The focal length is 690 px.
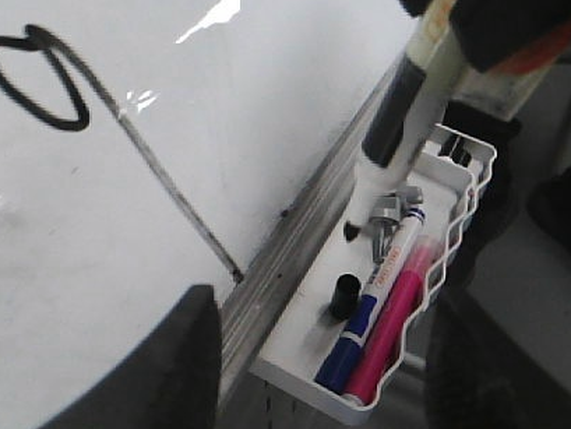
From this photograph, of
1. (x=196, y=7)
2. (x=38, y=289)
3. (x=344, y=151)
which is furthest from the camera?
(x=344, y=151)

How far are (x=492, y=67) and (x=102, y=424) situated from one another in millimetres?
110

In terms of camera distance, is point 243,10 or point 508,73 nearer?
point 508,73

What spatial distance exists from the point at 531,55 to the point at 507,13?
20 millimetres

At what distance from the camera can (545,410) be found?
7.9cm

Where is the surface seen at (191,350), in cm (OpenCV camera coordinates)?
(-1.2, 1.7, 9.2)

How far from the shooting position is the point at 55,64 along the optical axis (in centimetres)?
22.1

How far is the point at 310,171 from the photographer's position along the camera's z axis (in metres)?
0.29

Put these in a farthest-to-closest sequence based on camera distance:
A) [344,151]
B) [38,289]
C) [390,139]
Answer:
[344,151] > [38,289] > [390,139]

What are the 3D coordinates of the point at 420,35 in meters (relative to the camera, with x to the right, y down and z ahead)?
(0.032, -0.042, 0.158)

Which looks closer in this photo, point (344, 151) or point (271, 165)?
point (271, 165)

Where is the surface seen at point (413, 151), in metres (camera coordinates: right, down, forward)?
(0.034, -0.016, 0.178)

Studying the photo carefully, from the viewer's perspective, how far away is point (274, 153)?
27.9cm

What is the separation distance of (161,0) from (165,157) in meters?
0.06

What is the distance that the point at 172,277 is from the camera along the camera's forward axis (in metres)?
0.24

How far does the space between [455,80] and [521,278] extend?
1.20 metres

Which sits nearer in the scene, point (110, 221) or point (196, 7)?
point (110, 221)

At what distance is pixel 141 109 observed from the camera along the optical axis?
0.24m

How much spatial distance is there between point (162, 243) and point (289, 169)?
0.07 metres

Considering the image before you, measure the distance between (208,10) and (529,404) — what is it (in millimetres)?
217

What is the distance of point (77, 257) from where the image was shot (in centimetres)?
21.7

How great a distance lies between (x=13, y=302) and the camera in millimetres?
204

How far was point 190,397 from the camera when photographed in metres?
0.09
